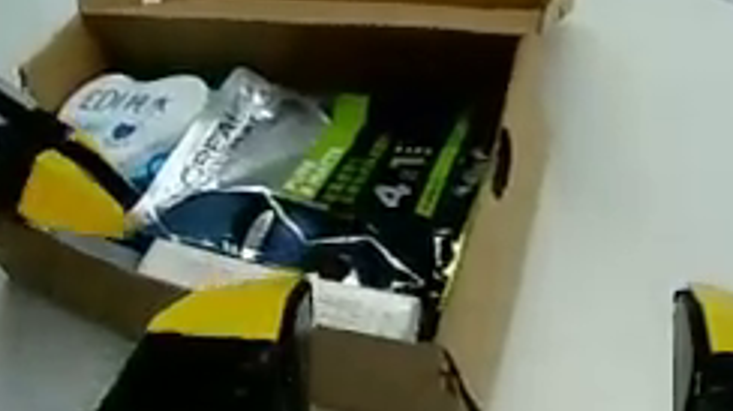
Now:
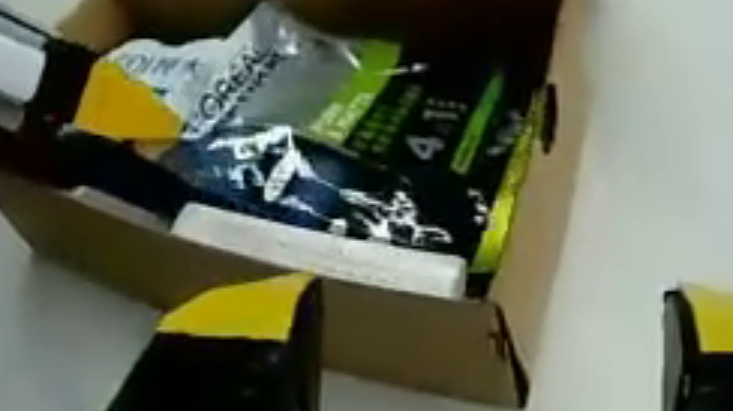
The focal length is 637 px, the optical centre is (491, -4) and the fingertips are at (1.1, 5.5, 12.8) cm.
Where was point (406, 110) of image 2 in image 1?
[375, 160]
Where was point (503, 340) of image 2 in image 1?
[453, 379]
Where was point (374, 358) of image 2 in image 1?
[335, 394]
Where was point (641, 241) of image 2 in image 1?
[601, 277]
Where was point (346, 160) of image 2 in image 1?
[316, 213]
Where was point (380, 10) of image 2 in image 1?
[345, 55]
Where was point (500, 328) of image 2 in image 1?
[449, 368]
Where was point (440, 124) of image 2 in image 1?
[406, 171]
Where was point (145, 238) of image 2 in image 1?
[115, 274]
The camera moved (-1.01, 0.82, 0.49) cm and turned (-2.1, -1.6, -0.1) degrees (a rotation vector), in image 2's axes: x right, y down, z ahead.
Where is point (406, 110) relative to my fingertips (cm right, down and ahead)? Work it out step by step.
Same point in image 1: (375, 160)
Lens distortion: too large to triangulate
Depth by eye ≈ 27.5 cm
Right of the camera ≈ -3.8 cm
Down from the camera ≈ 5.0 cm
From the fingertips = (right, down, depth) - fingertips = (-3.8, 5.0, 27.5) - (1.1, 5.5, 12.8) = (-4.9, -0.5, 14.7) cm
Between the fingers? no
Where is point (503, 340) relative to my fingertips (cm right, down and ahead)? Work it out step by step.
Same point in image 1: (453, 379)
Lens distortion: too large to triangulate
Depth by eye ≈ 16.5 cm
Right of the camera ≈ 0.3 cm
Down from the camera ≈ 10.0 cm
From the fingertips = (right, down, depth) - fingertips = (0.3, 10.0, 16.5) - (1.1, 5.5, 12.8) = (-0.8, 4.5, 3.7) cm
Between the fingers? no
